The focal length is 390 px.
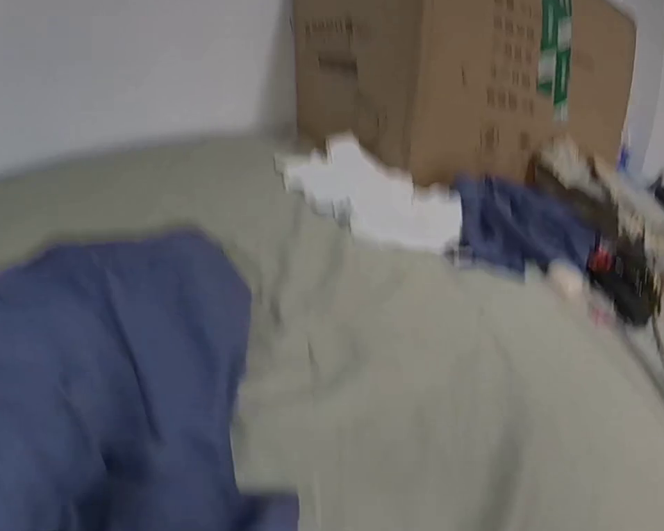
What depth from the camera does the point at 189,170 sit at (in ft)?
2.413

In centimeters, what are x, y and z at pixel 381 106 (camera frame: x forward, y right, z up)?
(65.6, 9.6, 26.8)

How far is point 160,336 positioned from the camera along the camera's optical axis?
304 mm

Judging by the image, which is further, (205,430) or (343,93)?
(343,93)

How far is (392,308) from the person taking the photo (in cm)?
40.6

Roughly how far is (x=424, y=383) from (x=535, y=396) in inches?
4.51

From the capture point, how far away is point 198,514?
19.0cm

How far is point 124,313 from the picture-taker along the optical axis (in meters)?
0.321

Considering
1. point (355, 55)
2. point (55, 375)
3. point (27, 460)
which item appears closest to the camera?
point (27, 460)

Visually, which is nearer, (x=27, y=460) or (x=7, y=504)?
(x=7, y=504)

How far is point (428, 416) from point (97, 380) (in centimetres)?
26.6

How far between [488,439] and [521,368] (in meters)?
0.106

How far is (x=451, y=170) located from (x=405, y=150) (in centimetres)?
8.3

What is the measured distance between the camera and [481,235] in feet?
1.789

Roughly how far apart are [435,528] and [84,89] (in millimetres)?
1144

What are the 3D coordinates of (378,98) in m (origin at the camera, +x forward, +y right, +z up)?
(0.660, 0.092, 0.285)

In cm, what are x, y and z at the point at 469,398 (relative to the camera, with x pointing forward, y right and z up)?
(31.6, 12.1, -10.2)

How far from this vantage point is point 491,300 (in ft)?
1.478

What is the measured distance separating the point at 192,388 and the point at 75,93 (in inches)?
38.49

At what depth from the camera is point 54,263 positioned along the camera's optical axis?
36.9 cm

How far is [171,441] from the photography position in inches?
8.99

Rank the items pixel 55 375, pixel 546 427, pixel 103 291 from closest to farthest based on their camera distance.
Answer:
pixel 55 375
pixel 546 427
pixel 103 291
